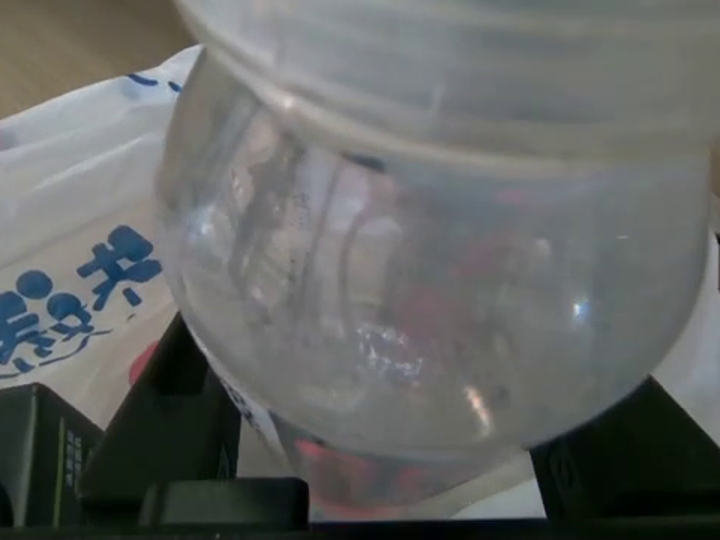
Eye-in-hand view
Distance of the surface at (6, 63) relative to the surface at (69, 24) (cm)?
~6.9 centimetres
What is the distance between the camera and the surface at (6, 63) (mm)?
~349 millimetres
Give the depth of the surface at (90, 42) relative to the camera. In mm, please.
~371 millimetres
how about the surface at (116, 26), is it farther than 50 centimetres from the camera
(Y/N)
N
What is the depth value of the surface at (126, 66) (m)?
~0.348 metres
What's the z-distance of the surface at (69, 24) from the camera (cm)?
~39.0 centimetres
